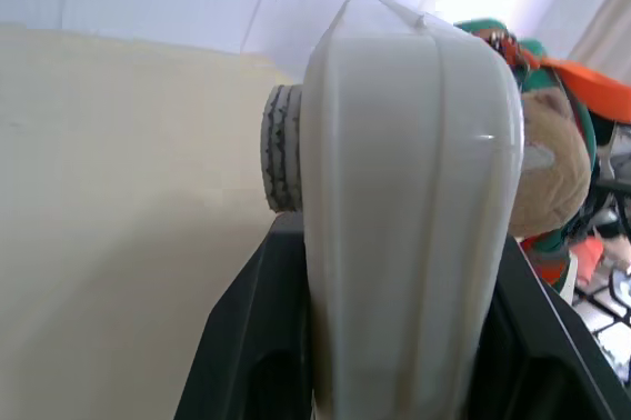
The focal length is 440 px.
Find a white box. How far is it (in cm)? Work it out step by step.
Location: (402, 201)
Endpoints: (304, 226), (507, 226)
Size in pixels = 507 - 304 = 203 px
True size ≈ 2.7 cm
Distance from the camera = focal length × true size / size in pixels = 440 × 2.7 / 203 = 5.9 cm
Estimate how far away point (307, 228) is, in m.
0.060
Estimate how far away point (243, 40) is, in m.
0.802
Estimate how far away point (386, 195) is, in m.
0.057
